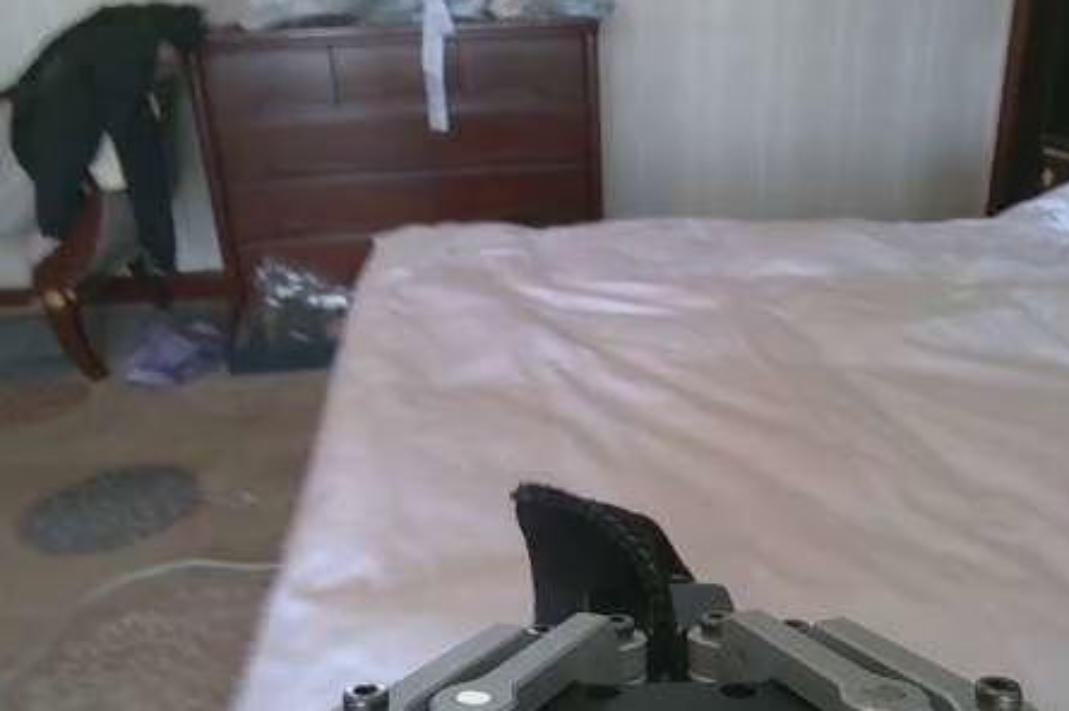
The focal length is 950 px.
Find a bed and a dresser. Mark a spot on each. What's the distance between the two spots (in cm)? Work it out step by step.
Bed: at (837, 421), depth ≈ 82.7 cm
Dresser: at (404, 133), depth ≈ 277.7 cm
Difference in the image plane ≈ 109.9 cm
Depth difference = 277.7 - 82.7 = 195.0 cm
Total distance = √(difference in the image plane² + depth difference²) = √(109.9² + 195.0²) = 223.8 cm
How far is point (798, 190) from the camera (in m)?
3.539
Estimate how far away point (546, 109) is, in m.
2.816
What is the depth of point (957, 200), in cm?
364.7
